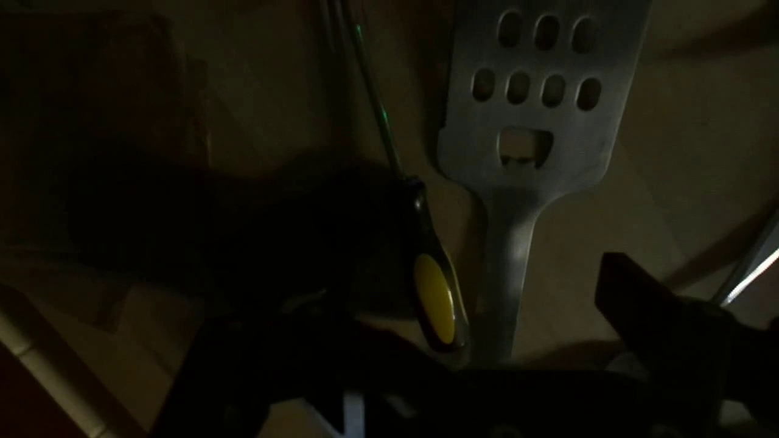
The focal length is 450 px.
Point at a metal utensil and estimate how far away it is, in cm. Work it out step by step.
Location: (537, 53)
Edge pixels: (439, 164), (592, 186)
Size in pixels = √((592 − 439)² + (186 − 164)²) = 155 px
True size ≈ 7.9 cm
Distance = focal length × true size / size in pixels = 450 × 7.9 / 155 = 22.9 cm
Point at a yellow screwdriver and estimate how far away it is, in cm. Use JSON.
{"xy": [431, 274], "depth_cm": 22.6}
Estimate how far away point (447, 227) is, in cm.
24.8
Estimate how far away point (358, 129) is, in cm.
23.7
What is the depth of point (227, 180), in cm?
25.3
